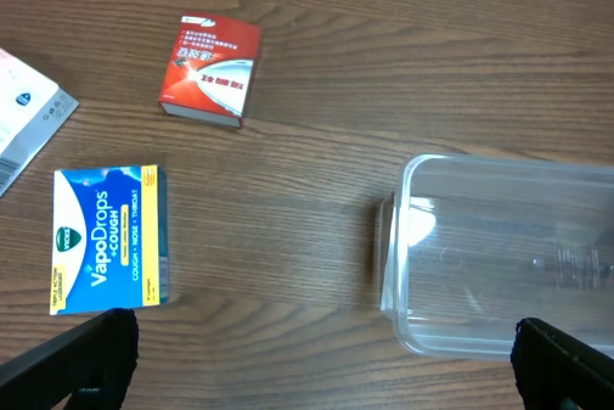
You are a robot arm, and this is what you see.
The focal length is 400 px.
[request] To center the gripper on the white box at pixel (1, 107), go left or right?
[reply] left
[request] Along the viewing direction, how far away is the red carton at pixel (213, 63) in inches?
[reply] 13.2
[request] Say whether the arm needs to shift left or right to align with the red carton.
[reply] left
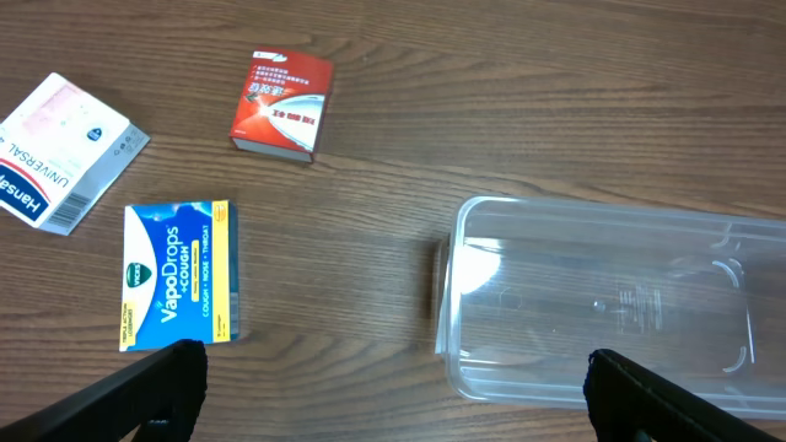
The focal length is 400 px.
[request] To center the gripper on the red carton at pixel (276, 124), go left or right?
[reply] left
[request] Along the viewing direction, how far away is the white box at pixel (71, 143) in inches?
[reply] 12.3
[request] Say whether the arm needs to shift left or right to align with the white box.
[reply] left
